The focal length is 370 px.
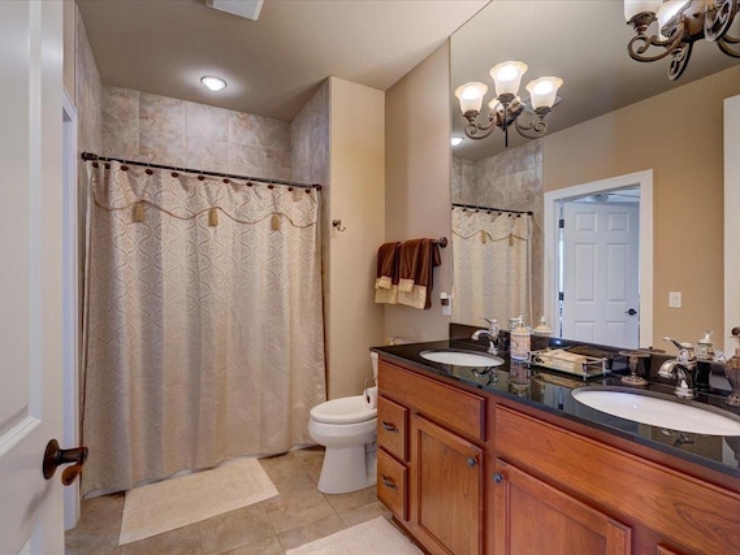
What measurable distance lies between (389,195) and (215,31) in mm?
1409

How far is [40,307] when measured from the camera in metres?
0.62

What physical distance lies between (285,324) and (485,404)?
1599mm

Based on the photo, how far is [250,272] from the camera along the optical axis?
2432 millimetres

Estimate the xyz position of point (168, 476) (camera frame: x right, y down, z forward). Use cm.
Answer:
(-121, 119, 219)

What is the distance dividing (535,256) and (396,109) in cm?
148

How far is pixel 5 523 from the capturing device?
498 millimetres

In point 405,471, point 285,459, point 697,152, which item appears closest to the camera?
point 697,152

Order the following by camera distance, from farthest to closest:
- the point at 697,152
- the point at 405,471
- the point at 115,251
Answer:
the point at 115,251 > the point at 405,471 > the point at 697,152

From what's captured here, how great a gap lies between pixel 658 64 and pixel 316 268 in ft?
6.65

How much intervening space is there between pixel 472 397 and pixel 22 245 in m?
1.25

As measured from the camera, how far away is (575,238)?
1664 millimetres

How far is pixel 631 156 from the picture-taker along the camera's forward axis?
144 cm

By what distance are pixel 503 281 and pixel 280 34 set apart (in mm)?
1823

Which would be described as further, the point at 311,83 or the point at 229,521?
the point at 311,83

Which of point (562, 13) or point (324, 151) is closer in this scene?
point (562, 13)

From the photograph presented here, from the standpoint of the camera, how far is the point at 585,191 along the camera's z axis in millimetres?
1610

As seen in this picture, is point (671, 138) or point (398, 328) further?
point (398, 328)

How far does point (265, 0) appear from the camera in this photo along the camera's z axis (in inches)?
71.2

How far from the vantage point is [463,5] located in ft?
6.20

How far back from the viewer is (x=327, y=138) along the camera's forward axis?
254 centimetres

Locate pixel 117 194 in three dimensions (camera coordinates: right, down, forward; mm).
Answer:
(-1418, -467, 2049)

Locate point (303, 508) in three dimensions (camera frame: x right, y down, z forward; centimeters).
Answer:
(-35, 121, 194)
